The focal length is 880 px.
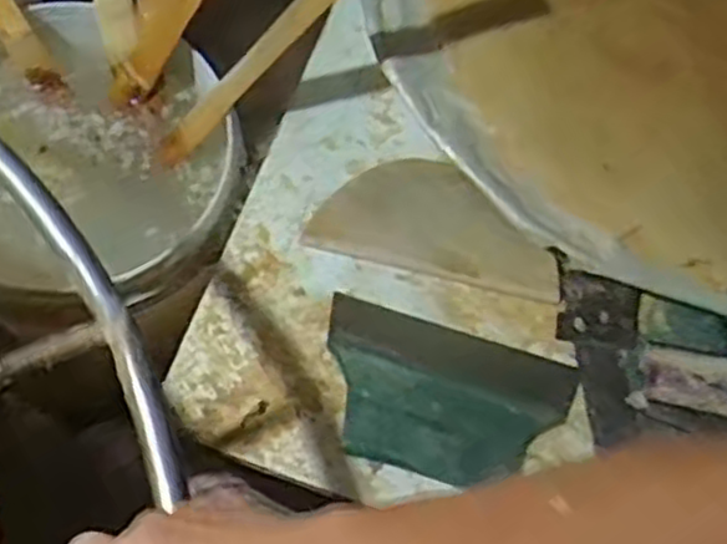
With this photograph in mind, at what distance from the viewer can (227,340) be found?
67.7 centimetres

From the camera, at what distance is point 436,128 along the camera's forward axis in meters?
0.75

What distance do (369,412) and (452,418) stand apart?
63 mm

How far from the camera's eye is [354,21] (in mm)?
801

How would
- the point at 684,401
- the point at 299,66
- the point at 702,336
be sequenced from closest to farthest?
the point at 684,401 < the point at 702,336 < the point at 299,66

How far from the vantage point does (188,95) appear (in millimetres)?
809

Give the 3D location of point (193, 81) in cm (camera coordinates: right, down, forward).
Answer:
(-15.7, -17.6, 81.4)

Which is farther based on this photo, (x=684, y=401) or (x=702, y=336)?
(x=702, y=336)

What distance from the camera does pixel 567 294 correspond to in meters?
0.72

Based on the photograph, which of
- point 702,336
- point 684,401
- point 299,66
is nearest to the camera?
point 684,401

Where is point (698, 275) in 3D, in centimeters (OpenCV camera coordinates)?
(25.6, 0.3, 67.7)

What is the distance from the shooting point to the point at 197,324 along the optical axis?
67.9 centimetres

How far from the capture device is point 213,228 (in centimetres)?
71.7

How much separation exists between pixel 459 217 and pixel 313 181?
0.423 feet

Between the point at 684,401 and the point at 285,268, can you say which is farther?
the point at 285,268

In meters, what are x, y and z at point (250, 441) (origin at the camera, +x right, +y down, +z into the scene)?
(-0.083, 0.125, 0.645)

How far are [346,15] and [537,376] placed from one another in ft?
1.20

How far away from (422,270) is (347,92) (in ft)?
0.62

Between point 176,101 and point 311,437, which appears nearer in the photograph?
point 311,437

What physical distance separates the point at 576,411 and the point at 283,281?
253mm

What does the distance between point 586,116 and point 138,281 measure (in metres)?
0.41

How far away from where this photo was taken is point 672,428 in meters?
0.64

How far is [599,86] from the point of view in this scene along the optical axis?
76.0 cm
